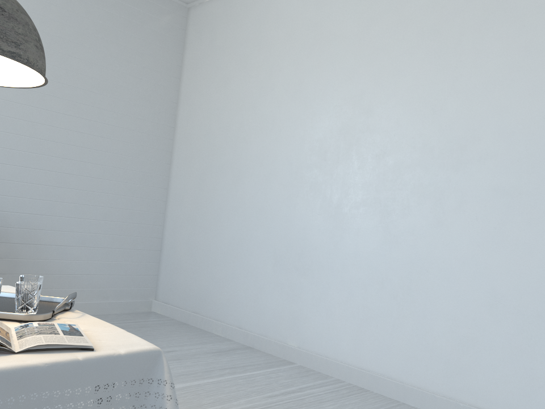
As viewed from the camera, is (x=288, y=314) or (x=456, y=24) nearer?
(x=456, y=24)

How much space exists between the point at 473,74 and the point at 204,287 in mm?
3322

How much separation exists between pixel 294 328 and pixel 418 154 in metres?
1.83

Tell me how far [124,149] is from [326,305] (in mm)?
2937

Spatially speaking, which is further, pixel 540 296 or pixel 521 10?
pixel 521 10

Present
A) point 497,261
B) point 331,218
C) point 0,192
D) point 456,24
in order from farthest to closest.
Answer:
point 0,192, point 331,218, point 456,24, point 497,261

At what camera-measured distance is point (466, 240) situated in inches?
134

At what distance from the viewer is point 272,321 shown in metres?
4.59

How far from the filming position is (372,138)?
403 cm

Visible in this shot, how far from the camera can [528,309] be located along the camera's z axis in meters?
3.07

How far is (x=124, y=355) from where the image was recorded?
60.3 inches

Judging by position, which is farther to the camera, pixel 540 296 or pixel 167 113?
pixel 167 113

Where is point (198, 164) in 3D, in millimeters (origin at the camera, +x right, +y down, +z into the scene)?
(-820, -446, 5646)

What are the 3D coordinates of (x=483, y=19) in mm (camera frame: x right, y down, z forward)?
(1457, -1279, 3494)

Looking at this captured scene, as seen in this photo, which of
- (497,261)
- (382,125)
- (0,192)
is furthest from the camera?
(0,192)

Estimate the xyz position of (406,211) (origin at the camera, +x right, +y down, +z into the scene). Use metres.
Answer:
(1.00, 0.05, 3.74)

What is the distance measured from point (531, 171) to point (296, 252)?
2.04 m

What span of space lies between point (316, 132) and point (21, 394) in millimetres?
3511

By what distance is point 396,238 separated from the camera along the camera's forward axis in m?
3.78

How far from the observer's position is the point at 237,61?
5.36m

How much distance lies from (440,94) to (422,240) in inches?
42.1

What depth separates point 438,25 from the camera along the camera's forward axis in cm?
373

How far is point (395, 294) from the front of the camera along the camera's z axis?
12.2 feet
